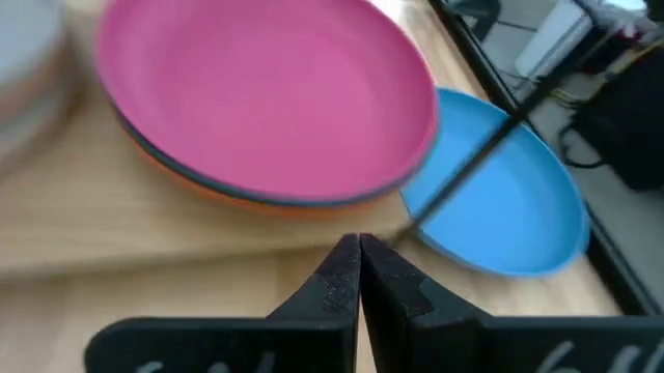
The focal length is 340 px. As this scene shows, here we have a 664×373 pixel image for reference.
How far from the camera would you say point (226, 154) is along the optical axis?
173 millimetres

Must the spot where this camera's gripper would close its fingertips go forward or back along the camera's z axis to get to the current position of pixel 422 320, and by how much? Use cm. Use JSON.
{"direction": "back", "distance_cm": 5.3}

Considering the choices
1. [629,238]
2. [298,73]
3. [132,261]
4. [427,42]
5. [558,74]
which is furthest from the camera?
[629,238]

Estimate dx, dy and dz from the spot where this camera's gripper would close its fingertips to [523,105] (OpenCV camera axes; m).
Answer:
(0.062, -0.050, 0.017)

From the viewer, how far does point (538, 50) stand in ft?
7.099

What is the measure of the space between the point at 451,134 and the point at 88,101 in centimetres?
29.6

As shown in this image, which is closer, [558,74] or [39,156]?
[558,74]

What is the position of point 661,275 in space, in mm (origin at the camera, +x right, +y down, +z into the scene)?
(1409, 370, 1421)

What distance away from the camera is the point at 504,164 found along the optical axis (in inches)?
12.63

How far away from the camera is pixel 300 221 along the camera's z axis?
0.189m

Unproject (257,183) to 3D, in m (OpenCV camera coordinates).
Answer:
(-0.036, -0.002, 0.166)

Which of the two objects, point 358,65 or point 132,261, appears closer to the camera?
point 132,261

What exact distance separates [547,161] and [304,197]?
0.284 meters

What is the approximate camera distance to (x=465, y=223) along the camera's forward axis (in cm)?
27.7

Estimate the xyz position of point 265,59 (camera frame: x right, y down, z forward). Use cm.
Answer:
(-4.3, -8.5, 22.1)

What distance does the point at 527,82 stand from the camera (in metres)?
2.172

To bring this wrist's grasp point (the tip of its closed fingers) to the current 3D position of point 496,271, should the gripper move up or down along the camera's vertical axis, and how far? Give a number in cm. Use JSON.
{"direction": "down", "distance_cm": 3.9}

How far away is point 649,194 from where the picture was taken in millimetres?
1769

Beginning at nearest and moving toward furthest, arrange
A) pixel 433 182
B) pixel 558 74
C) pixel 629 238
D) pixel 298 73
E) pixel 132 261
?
pixel 558 74
pixel 132 261
pixel 298 73
pixel 433 182
pixel 629 238

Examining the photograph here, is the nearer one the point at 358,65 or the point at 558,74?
the point at 558,74

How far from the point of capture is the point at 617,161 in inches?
68.58

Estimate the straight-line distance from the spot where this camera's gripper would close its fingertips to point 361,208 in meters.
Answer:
0.094

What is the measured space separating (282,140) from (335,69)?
0.258ft

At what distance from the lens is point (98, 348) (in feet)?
0.110

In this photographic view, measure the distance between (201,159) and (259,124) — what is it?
4.3cm

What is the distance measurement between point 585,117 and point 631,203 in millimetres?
507

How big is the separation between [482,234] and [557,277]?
0.076 metres
